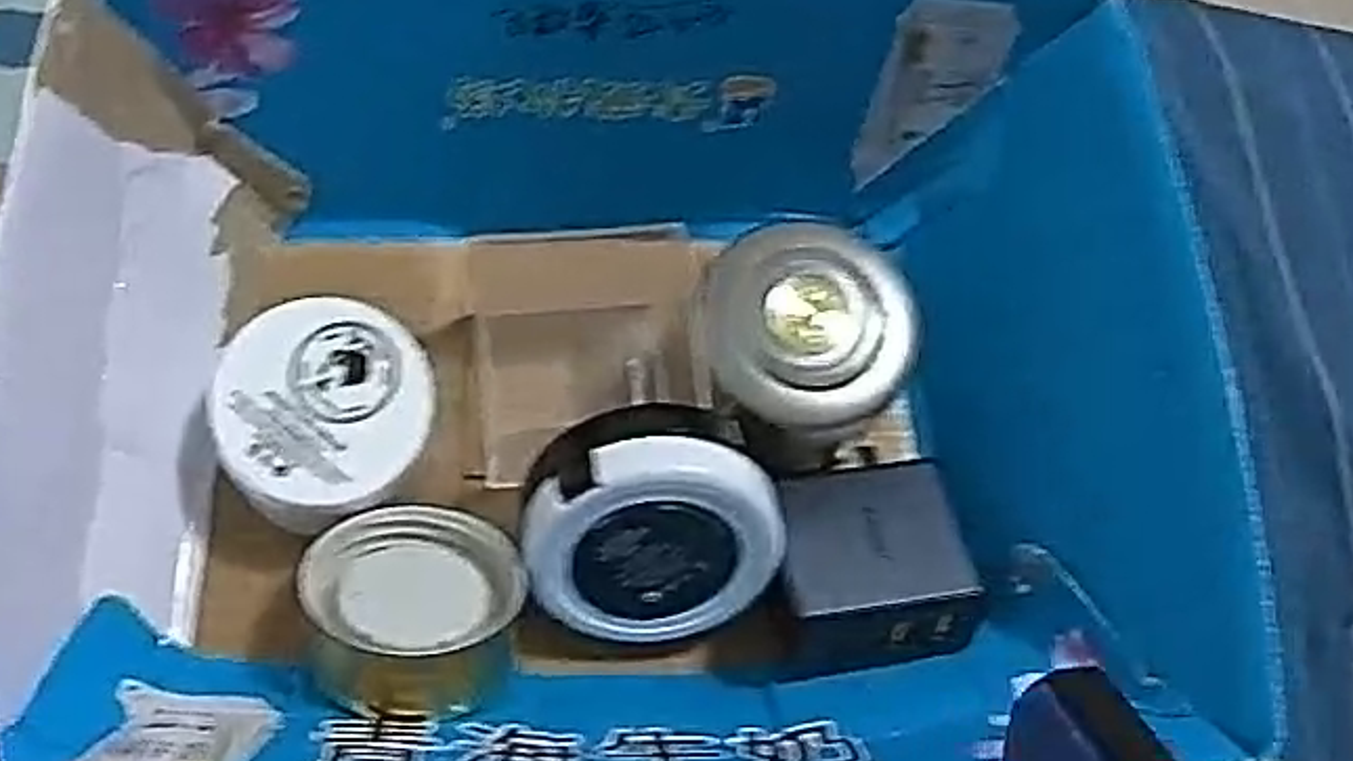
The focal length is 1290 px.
**Question:** If a hook dragged the white jar horizontally until it reached the nearer side edge of the picture, would it move left or right?
**Answer:** Left.

**Question:** With 12 o'clock as straight ahead, which is closer to the direction of the white jar for a viewer in front of the camera looking back at it: 3 o'clock or 9 o'clock?
**Answer:** 3 o'clock.

